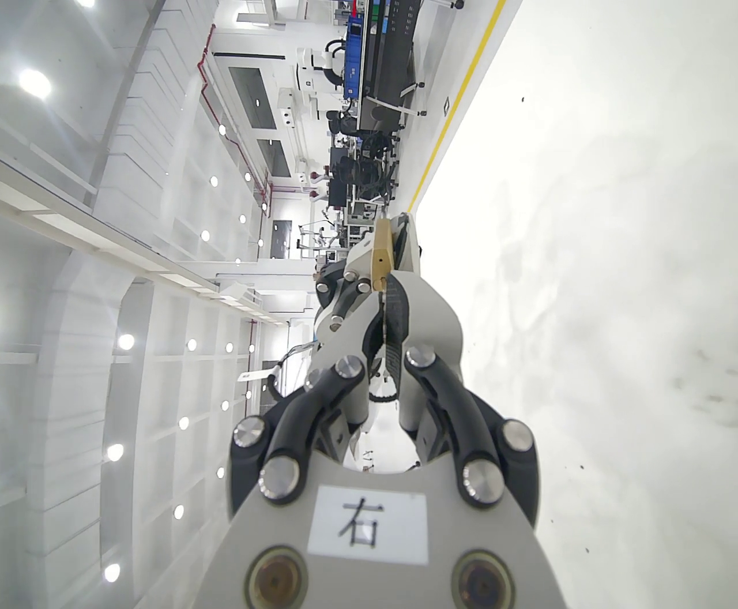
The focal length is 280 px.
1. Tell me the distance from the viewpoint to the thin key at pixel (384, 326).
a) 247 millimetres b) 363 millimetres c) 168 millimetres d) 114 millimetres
d) 114 millimetres
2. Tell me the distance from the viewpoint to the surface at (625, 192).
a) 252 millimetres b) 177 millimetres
b) 177 millimetres
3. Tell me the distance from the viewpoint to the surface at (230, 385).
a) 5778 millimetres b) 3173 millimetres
a) 5778 millimetres
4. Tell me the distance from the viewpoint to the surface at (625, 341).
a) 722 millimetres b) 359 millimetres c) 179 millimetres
c) 179 millimetres
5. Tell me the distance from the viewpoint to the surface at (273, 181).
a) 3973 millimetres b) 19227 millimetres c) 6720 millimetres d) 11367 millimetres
c) 6720 millimetres
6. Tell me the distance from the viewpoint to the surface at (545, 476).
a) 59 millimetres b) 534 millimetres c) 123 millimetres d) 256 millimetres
d) 256 millimetres
